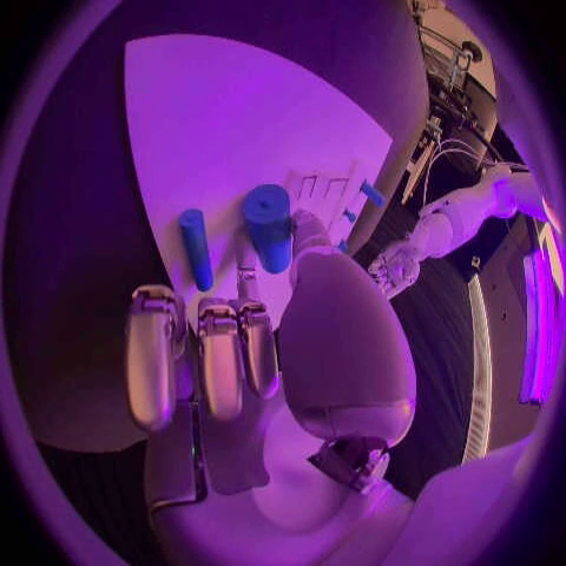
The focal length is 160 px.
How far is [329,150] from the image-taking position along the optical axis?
0.135 meters

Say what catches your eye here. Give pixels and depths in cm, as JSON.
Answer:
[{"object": "blue cylinder", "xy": [270, 223], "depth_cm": 9.8}]

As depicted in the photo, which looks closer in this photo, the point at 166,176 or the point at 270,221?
the point at 166,176

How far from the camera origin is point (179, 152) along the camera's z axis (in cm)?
6.2

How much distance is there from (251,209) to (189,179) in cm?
4.3

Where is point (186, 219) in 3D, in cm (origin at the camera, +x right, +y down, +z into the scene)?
(-5.3, -2.8, 8.0)

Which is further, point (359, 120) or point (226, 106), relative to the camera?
point (359, 120)

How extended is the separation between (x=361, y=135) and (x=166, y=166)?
0.685 feet

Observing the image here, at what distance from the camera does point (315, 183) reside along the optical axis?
0.132m

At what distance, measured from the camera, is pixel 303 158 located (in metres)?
0.122

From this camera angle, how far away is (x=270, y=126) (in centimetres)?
8.6

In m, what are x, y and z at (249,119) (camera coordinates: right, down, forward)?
(-0.018, -0.077, 0.075)

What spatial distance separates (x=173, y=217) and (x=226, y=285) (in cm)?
8.4

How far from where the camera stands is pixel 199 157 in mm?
71

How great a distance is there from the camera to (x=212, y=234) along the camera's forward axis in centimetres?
10.9

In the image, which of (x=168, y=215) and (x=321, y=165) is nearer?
(x=168, y=215)

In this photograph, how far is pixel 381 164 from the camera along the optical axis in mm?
251
